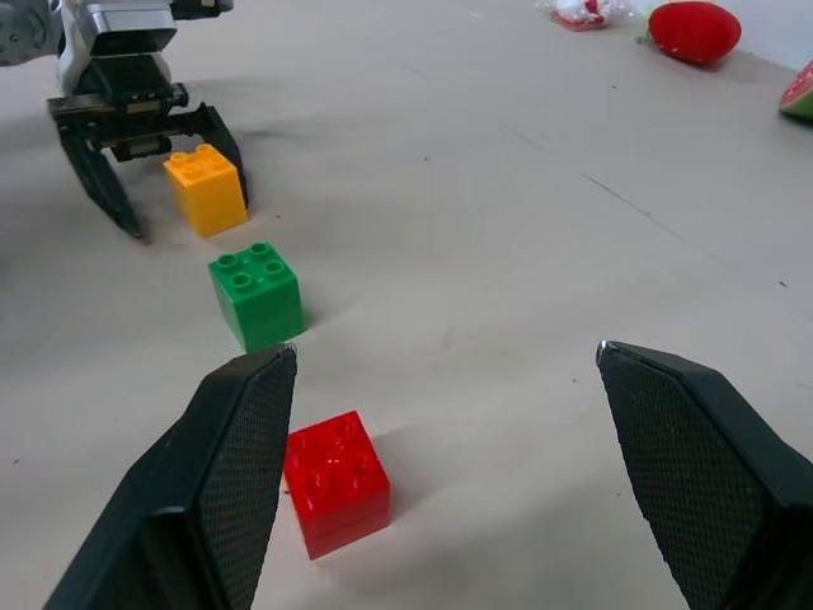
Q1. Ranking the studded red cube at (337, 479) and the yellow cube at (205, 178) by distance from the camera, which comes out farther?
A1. Farther: the yellow cube

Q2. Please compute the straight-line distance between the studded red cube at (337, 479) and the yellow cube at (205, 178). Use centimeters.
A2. 19.0 centimeters or so.

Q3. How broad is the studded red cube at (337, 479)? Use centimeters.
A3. It measures about 2.8 centimeters.

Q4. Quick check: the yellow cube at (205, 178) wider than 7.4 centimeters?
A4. no

